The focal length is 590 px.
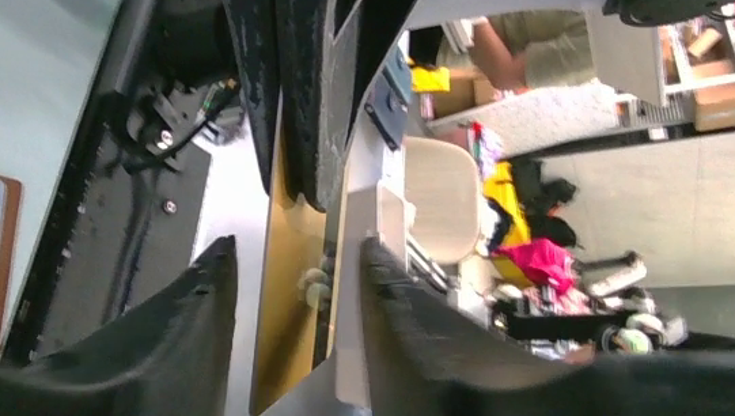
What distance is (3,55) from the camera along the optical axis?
1.114 ft

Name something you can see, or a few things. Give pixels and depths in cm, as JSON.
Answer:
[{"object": "credit card", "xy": [287, 306], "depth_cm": 12.4}]

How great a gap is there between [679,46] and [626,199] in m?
1.14

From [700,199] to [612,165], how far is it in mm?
639

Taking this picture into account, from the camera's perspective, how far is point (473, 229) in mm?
1535

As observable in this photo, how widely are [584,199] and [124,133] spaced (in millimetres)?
4586

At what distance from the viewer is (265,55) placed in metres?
0.11

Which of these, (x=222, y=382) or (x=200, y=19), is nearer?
(x=222, y=382)

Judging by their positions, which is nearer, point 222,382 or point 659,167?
point 222,382

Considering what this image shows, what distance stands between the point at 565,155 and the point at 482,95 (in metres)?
0.89

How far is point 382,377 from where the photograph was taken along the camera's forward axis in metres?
0.11

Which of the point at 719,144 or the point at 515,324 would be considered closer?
the point at 515,324

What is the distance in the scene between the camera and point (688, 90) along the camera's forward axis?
4050 mm

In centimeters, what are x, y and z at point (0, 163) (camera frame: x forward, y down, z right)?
(33.3, -2.6, -22.4)

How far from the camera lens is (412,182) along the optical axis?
61.63 inches

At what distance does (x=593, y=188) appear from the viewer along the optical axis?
15.016ft

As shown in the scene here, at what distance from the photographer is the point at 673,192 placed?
14.621 ft

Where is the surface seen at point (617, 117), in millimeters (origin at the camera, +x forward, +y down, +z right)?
(4238, -636, 1726)
